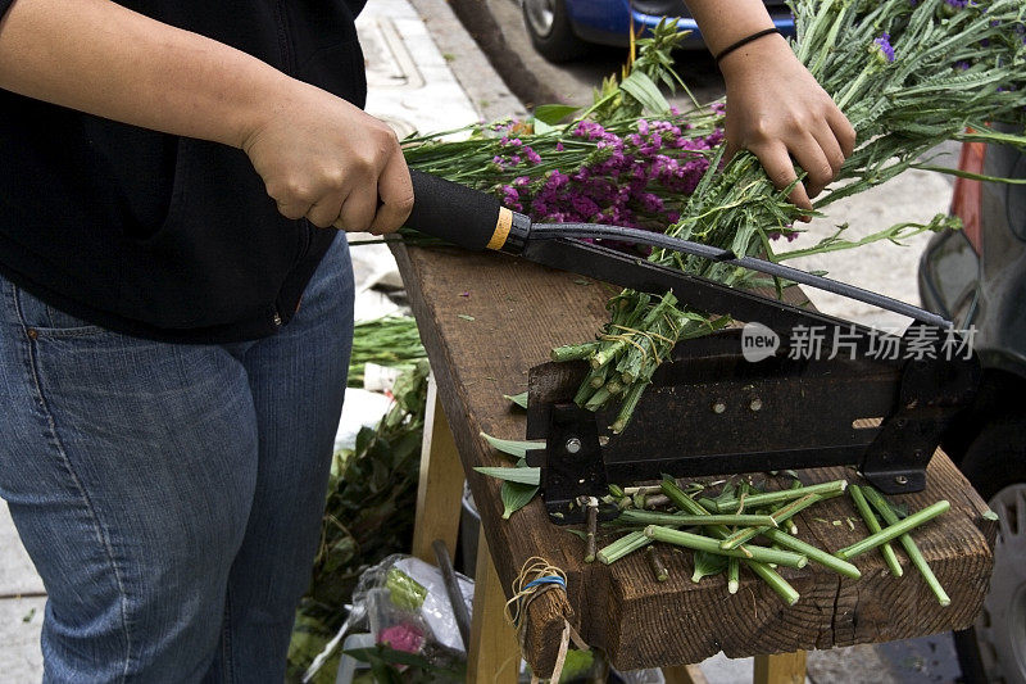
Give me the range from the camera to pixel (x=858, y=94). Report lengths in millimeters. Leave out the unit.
1542
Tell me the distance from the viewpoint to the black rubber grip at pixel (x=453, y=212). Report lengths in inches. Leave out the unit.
46.6
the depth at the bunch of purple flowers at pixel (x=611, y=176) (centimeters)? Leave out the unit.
159.1
